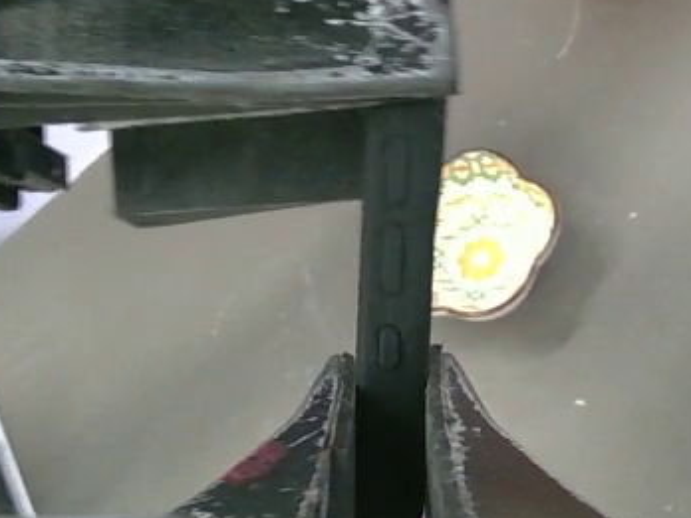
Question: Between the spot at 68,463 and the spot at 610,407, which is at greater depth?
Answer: spot at 68,463

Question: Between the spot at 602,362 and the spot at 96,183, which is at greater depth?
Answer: spot at 96,183

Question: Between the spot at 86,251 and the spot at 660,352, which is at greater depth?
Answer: spot at 86,251

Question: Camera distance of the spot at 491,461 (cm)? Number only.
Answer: 9.2

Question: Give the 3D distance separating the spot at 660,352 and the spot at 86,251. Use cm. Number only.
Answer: 40.5

